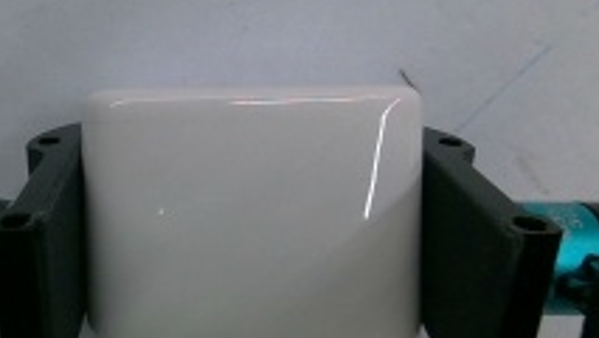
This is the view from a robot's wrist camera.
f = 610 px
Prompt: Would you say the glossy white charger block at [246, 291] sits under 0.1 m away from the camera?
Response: Yep.

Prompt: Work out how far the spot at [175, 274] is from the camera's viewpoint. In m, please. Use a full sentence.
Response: The z-distance from the camera to the spot at [175, 274] is 0.071 m.

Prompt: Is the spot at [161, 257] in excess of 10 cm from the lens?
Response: Nope.

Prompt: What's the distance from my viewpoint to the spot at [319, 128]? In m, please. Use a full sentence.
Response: The estimated depth of the spot at [319, 128] from the camera is 0.073 m.

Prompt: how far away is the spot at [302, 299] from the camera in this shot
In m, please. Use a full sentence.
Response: The range from the camera to the spot at [302, 299] is 0.074 m.

